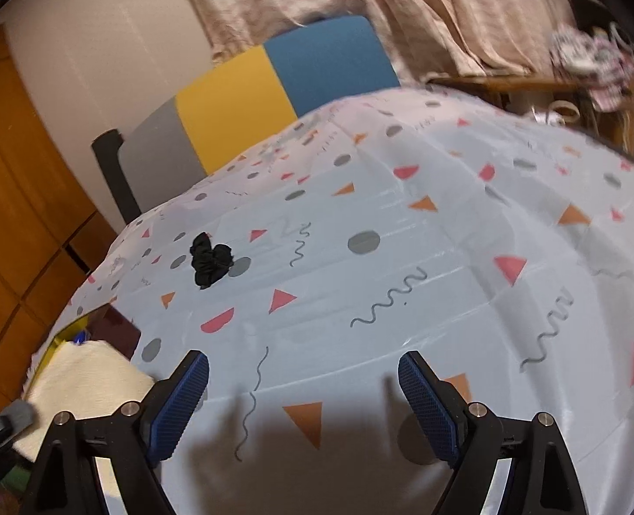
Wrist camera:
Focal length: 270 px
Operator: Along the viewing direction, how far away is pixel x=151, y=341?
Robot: 24.2 cm
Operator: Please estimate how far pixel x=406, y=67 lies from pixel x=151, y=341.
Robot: 120.1 cm
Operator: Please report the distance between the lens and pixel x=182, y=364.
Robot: 9.2 cm
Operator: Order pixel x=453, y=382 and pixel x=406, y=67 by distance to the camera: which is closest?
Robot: pixel x=453, y=382
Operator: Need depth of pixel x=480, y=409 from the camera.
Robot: 6.4 cm
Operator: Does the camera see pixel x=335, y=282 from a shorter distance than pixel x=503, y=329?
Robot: nope
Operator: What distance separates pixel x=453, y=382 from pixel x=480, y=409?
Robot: 6.5 cm
